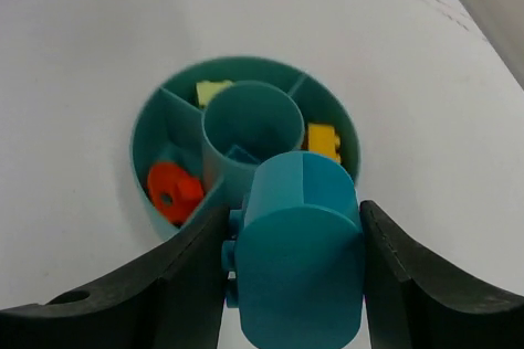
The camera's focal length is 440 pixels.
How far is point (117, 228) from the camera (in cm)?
33.2
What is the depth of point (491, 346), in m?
0.047
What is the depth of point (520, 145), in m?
0.455
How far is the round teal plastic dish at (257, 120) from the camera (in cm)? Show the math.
Actual size ~ 15.0 cm
Edge pixels: (133, 165), (341, 103)
Apparent size = sqrt((341 - 133)**2 + (165 - 103)**2) = 217 px
Distance from the camera = focal length * actual size / apparent size = 440 * 15.0 / 217 = 30.4 cm
